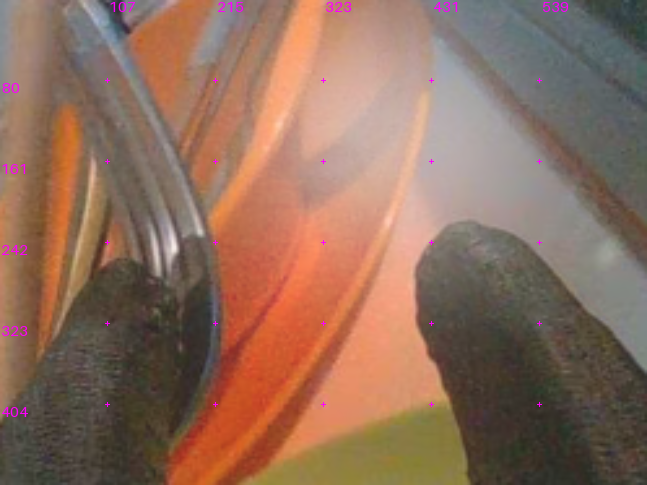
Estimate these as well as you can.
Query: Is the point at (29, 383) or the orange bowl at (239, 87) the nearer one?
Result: the point at (29, 383)
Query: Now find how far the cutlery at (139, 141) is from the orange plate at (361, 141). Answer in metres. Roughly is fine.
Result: 0.14 metres
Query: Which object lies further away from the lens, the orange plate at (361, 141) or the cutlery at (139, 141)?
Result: the orange plate
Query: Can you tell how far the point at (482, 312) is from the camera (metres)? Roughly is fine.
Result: 0.09 metres
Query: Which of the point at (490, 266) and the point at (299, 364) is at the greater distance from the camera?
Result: the point at (299, 364)
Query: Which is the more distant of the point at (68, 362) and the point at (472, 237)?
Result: the point at (472, 237)
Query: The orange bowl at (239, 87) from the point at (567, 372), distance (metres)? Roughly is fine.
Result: 0.17 metres
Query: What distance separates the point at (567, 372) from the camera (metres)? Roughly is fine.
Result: 0.07 metres
